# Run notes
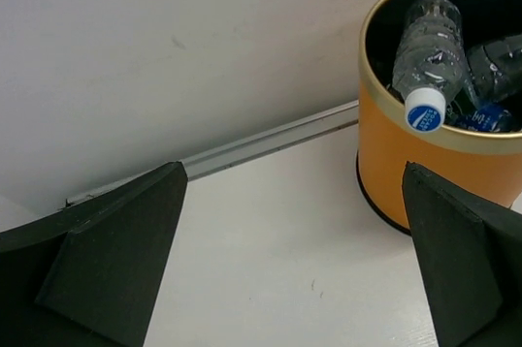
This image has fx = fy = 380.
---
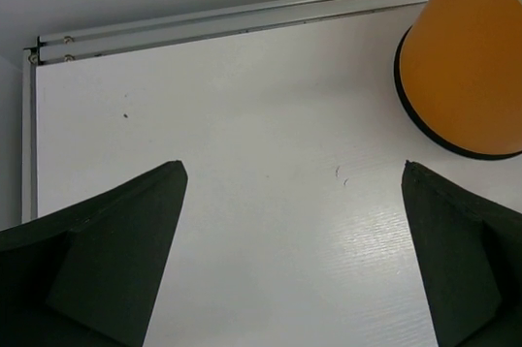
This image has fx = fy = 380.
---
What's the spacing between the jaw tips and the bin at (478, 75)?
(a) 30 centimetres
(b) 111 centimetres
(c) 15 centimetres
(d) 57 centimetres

(a)

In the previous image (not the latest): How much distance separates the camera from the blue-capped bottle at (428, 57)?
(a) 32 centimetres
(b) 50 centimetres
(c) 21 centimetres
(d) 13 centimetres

(a)

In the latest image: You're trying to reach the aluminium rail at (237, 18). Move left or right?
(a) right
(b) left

(b)

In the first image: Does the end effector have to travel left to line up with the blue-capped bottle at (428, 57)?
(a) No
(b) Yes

(a)

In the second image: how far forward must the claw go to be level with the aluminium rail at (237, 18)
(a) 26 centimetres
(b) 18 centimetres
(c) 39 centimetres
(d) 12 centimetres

(c)

